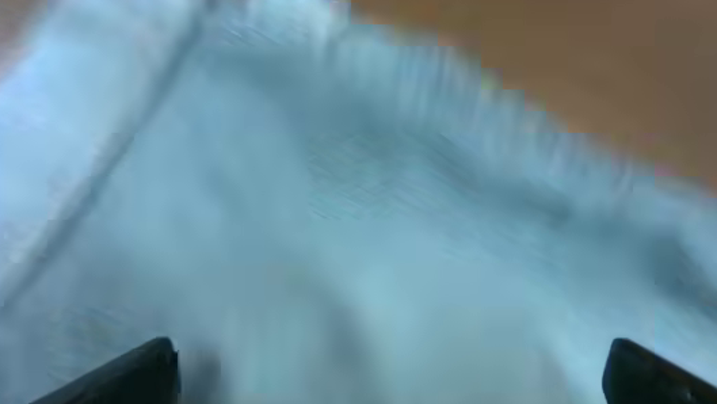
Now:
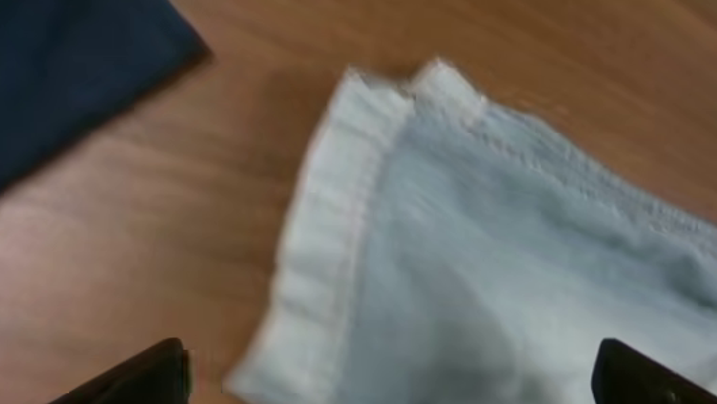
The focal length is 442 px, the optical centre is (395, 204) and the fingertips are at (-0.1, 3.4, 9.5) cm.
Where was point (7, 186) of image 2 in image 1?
out of view
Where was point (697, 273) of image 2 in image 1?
[693, 258]
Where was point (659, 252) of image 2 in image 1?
[632, 228]
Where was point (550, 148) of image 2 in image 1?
[454, 88]
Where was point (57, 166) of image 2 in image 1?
out of view
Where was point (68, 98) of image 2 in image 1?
out of view
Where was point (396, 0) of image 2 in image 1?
out of view
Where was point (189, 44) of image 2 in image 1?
out of view
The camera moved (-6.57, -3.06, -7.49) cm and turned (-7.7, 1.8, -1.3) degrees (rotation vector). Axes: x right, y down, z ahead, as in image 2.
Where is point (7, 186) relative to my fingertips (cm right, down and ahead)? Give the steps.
Same point in image 1: out of view, so can't triangulate
Depth: about 17.0 cm
Right of the camera: about -15.1 cm
Down from the camera: about -0.7 cm
Offset = (right, down, depth) - fingertips = (-15.1, -0.7, 17.0) - (-0.1, 3.4, 9.5) = (-15.0, -4.1, 7.5) cm
If I closed now, would that point be between the fingertips? no
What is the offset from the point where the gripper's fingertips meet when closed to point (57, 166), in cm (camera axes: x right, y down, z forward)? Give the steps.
Same point in image 1: out of view, so can't triangulate
Depth: about 17.7 cm
Right of the camera: about -13.7 cm
Down from the camera: about -1.6 cm
Offset = (right, down, depth) - fingertips = (-13.7, -1.6, 17.7) - (-0.1, 3.4, 9.5) = (-13.6, -5.0, 8.2) cm
If I closed now, would that point be between the fingertips? no
